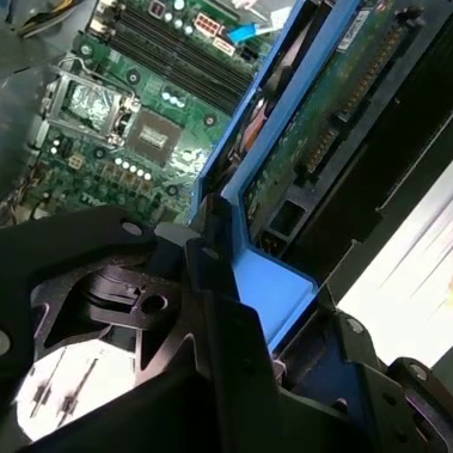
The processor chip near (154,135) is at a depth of 42.7 centimeters.
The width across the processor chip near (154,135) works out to 4.1 centimeters.
